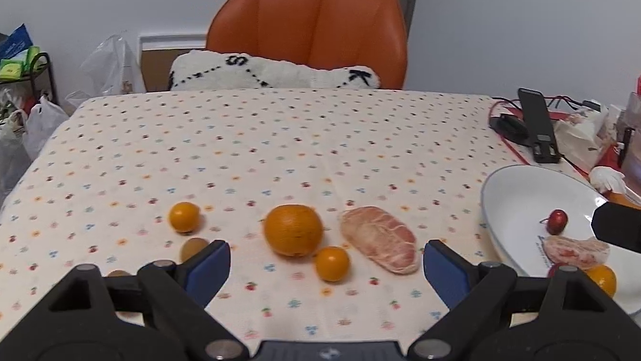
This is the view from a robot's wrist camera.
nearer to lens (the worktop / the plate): The plate
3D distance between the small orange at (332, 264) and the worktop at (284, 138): 20 cm
